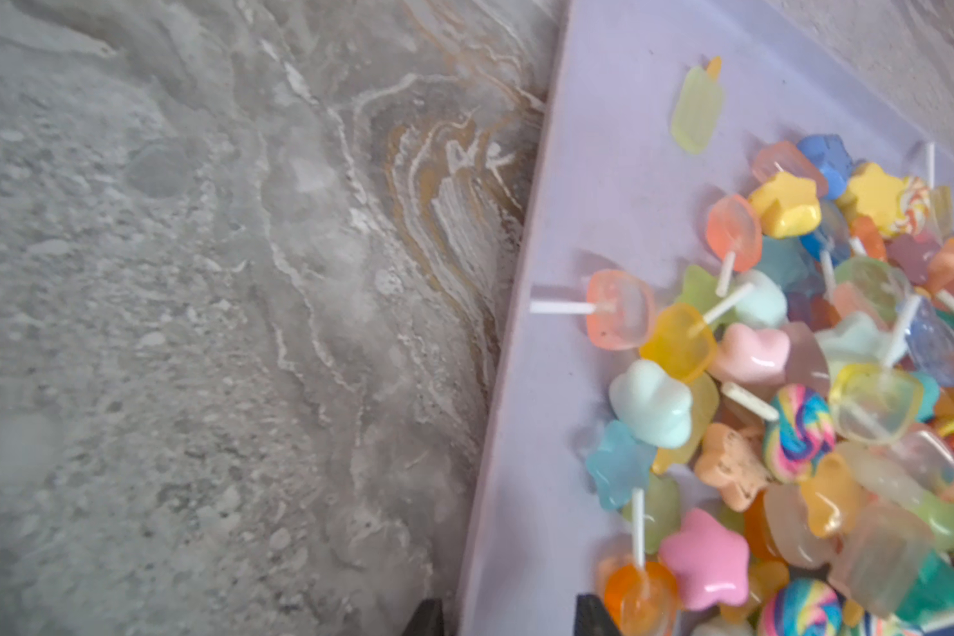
From the wrist camera view, how far is the lilac tray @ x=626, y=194 from the fingertips (m)?
Answer:
Around 0.115 m.
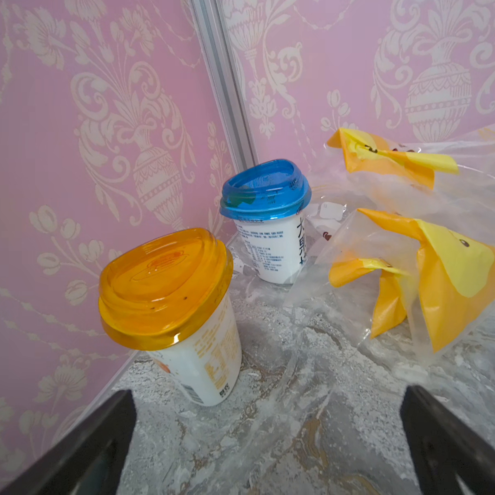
From the wrist camera view, how far is the blue-lidded cup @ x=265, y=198 from the fingertips (m)?
Answer:
Around 0.190 m.
